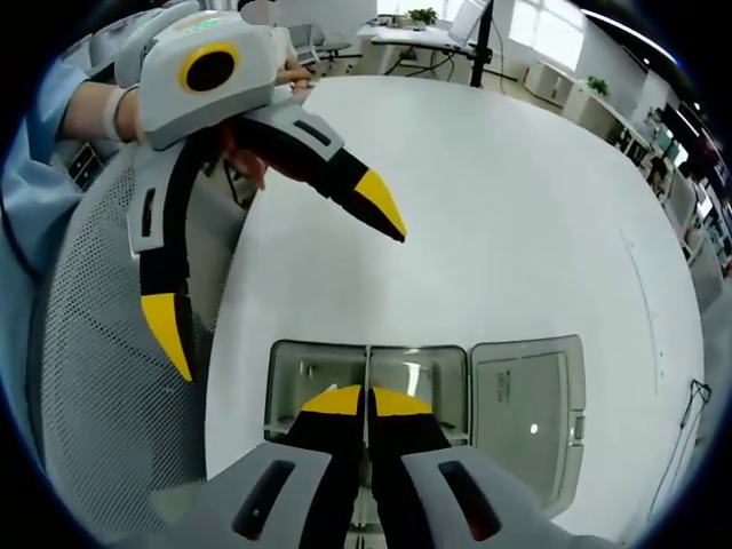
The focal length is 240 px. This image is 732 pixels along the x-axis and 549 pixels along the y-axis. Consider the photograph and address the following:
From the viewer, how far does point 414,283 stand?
19.8 centimetres

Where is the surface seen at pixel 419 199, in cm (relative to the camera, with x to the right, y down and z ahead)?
(5.4, -8.4, 23.9)

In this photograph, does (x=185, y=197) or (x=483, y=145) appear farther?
(x=483, y=145)

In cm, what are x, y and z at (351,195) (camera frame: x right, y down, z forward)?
(-0.9, -4.9, 13.3)

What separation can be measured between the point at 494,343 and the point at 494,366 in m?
0.017

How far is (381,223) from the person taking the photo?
5.67 inches

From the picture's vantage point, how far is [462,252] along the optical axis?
21.0 cm

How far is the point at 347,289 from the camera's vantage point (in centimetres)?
19.7

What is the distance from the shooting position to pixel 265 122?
0.105m

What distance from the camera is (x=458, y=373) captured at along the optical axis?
0.436 ft

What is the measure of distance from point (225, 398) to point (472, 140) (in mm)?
439

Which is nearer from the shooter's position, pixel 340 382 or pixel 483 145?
pixel 340 382

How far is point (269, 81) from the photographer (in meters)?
0.087

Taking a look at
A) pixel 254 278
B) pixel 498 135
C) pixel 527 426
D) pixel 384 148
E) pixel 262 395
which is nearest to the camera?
pixel 527 426

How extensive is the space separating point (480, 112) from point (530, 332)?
0.421 meters

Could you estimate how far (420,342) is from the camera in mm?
176

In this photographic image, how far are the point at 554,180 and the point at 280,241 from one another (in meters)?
0.393

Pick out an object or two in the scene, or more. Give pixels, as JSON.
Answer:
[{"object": "clear divider", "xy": [368, 364]}]
